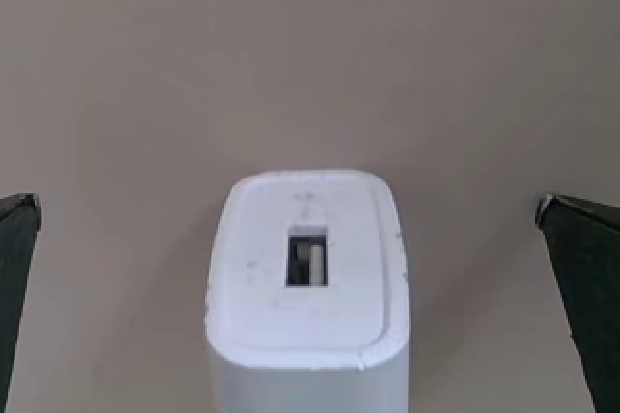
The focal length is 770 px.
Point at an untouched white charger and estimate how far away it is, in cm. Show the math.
Location: (308, 373)
Edge pixels: (215, 390), (406, 390)
Size in the image = 406 − 215 = 191 px
Physical size ≈ 2.2 cm
Distance = focal length × physical size ÷ size in the image = 770 × 2.2 ÷ 191 = 8.9 cm
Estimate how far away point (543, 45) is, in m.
0.10
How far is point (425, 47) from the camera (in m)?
0.10
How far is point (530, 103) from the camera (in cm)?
10.0
